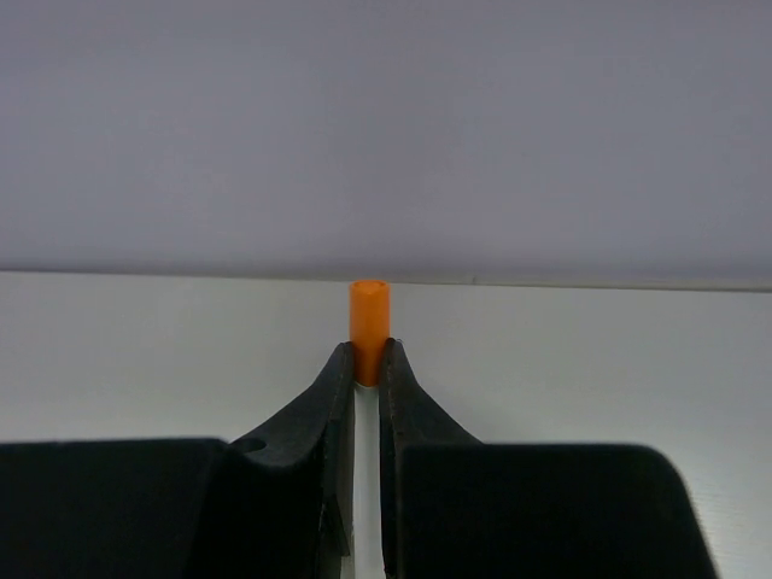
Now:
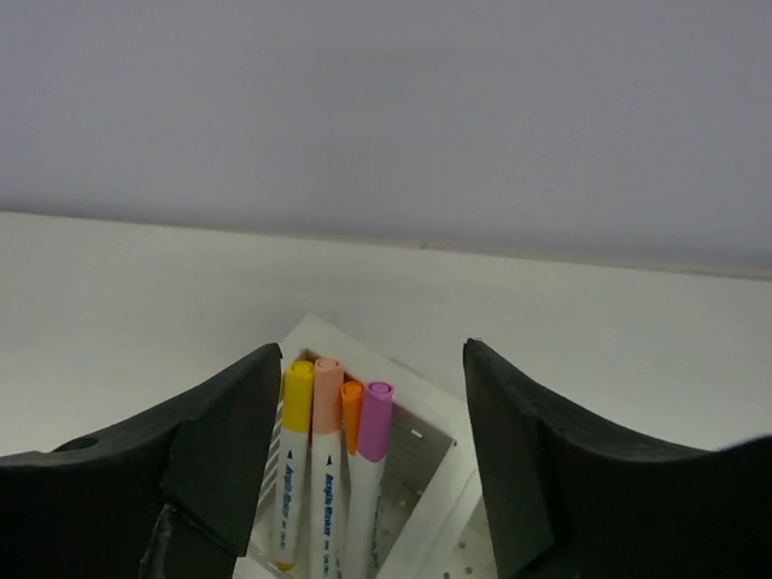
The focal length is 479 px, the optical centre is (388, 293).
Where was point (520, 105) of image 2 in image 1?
[564, 157]
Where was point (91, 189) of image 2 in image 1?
[170, 254]
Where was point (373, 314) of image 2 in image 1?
[433, 356]
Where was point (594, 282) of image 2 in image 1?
[651, 310]
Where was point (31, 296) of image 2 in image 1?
[130, 354]
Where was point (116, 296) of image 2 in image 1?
[200, 350]
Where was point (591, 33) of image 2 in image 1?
[631, 89]
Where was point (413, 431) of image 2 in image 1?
hidden
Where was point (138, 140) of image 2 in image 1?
[208, 213]
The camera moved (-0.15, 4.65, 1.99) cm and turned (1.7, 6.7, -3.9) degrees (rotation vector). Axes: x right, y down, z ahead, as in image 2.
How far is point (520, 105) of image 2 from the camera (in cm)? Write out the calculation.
Same point in image 1: (564, 157)
Lens distortion: small
With the camera's turn undone = (564, 157) rotated by (-1.7, -6.7, 3.9) degrees = (510, 187)
Shift in y = 187 − 105 = 82 px
Pixels from centre = 187 − 293 = -106 px
Depth = (focal length × move down − pixels from centre × move ahead) ÷ shift = (479 × 4.65 − (-106) × 1.99) ÷ 82 = (2227.35 − (-210.94)) ÷ 82 = 2438.29 ÷ 82 = 29.7 cm
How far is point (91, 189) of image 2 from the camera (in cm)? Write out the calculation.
Same point in image 1: (170, 254)
Lens distortion: small
With the camera's turn undone = (170, 254) rotated by (-1.7, -6.7, 3.9) degrees = (102, 249)
Shift in y = 249 − 189 = 60 px
Pixels from centre = 249 − 293 = -44 px
Depth = (focal length × move down − pixels from centre × move ahead) ÷ shift = (479 × 4.65 − (-44) × 1.99) ÷ 60 = (2227.35 − (-87.56)) ÷ 60 = 2314.91 ÷ 60 = 38.6 cm
